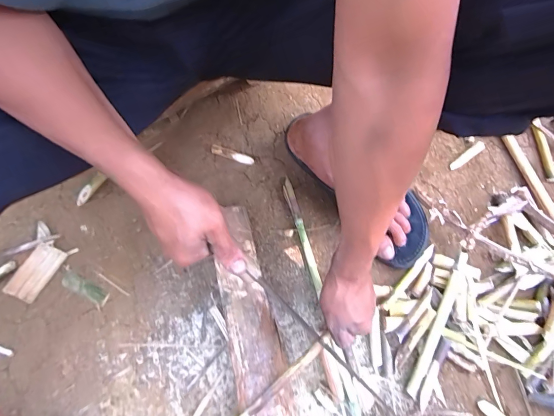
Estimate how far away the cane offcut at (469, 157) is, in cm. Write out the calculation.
Edge pixels: (450, 170), (484, 142)
Physical size ≈ 7.2 cm
Apparent size = √((484 − 450)² + (170 − 142)²) = 44 px
Focal length ≈ 360 px
Distance from the camera = focal length × physical size / apparent size = 360 × 7.2 / 44 = 58.9 cm
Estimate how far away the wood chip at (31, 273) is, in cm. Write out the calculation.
Edge pixels: (55, 247), (16, 298)
Physical size ≈ 9.8 cm
Apparent size = √((55 − 16)² + (298 − 247)²) = 64 px
Distance from the camera = focal length × physical size / apparent size = 360 × 9.8 / 64 = 55.1 cm
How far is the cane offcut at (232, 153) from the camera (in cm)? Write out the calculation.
Edge pixels: (210, 147), (254, 163)
Physical size ≈ 7.8 cm
Apparent size = √((254 − 210)² + (163 − 147)²) = 47 px
Distance from the camera = focal length × physical size / apparent size = 360 × 7.8 / 47 = 59.7 cm
